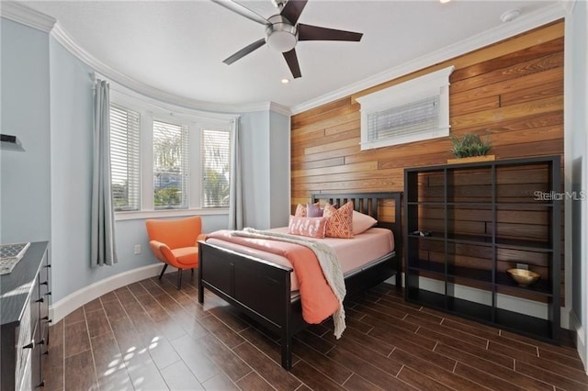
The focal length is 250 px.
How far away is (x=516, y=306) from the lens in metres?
2.46

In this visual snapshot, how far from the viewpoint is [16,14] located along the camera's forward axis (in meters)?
2.12

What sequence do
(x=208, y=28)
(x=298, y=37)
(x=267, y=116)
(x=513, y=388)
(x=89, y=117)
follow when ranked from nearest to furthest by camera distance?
(x=513, y=388) < (x=298, y=37) < (x=208, y=28) < (x=89, y=117) < (x=267, y=116)

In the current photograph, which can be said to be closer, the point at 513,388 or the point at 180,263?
the point at 513,388

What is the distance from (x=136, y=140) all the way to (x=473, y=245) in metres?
4.67

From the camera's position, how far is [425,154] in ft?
10.1

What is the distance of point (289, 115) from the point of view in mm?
4797

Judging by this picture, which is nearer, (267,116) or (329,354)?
(329,354)

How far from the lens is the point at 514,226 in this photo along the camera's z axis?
2.48m

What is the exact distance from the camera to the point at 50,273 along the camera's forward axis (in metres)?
2.29

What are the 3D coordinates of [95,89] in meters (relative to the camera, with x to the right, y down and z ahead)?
(-2.38, -1.27, 2.93)

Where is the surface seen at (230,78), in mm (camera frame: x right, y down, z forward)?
(-900, -1651, 3459)

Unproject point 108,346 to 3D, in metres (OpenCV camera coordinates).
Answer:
(-1.52, 1.24, 2.02)

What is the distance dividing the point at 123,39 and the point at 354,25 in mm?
2370

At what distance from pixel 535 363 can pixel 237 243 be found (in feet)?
8.42

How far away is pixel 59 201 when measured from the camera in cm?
247

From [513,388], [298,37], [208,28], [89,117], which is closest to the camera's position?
[513,388]

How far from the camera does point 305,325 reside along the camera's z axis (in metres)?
1.92

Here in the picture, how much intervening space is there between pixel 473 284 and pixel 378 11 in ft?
9.68

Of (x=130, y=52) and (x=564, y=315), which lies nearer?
(x=564, y=315)

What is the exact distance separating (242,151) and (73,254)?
9.23ft

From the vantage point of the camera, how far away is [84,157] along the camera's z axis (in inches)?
112

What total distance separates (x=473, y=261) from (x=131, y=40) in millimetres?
4392
